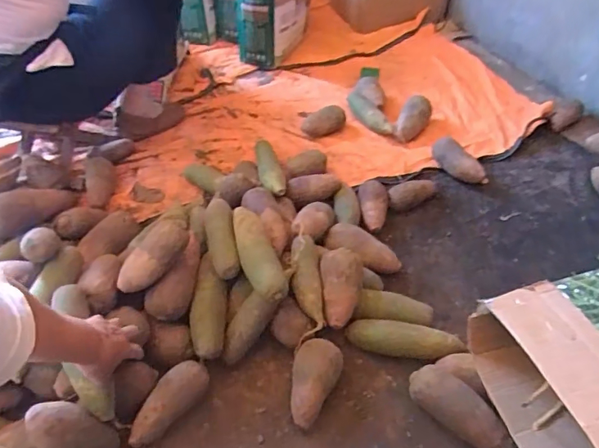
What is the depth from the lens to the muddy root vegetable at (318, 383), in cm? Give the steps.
Opposite edges: (332, 342), (293, 420)
Physical size across the view ≈ 14.4 cm
Size in pixels = √((332 − 293)² + (420 − 342)²) = 87 px
Focal length ≈ 460 px
Depth = focal length × physical size / size in pixels = 460 × 14.4 / 87 = 76.1 cm
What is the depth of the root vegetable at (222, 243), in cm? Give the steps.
Opposite edges: (214, 196), (227, 280)
Physical size across the view ≈ 16.1 cm
Size in pixels = √((227 − 214)² + (280 − 196)²) = 85 px
Depth = focal length × physical size / size in pixels = 460 × 16.1 / 85 = 87.1 cm
